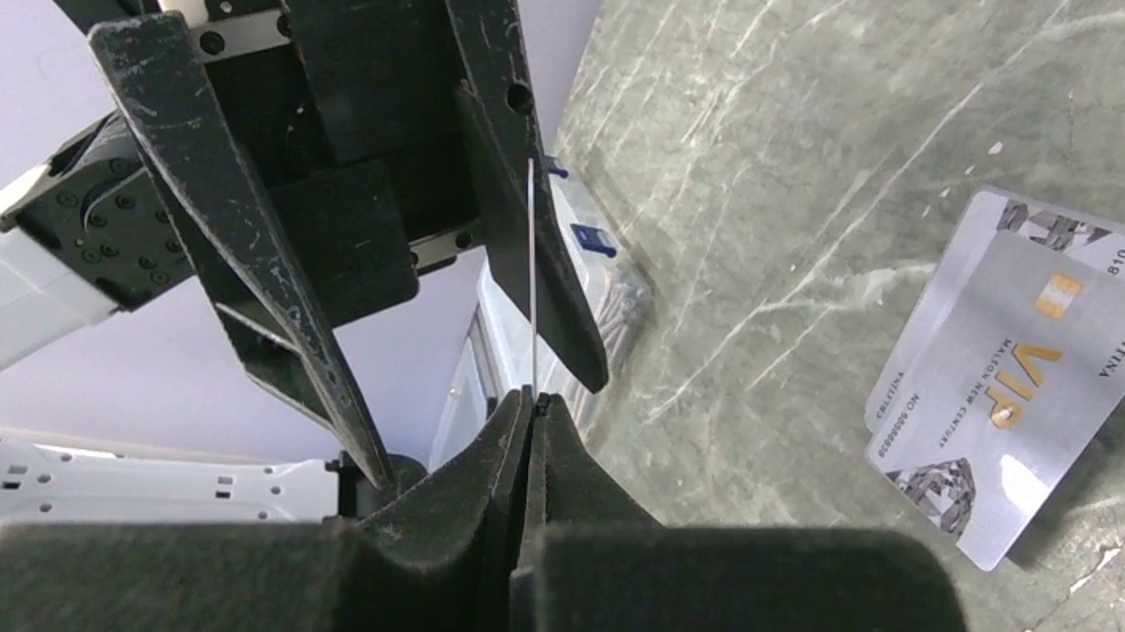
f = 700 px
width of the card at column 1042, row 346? 5.2 cm
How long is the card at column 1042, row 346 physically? 8.5 cm
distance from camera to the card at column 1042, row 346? 18.9 cm
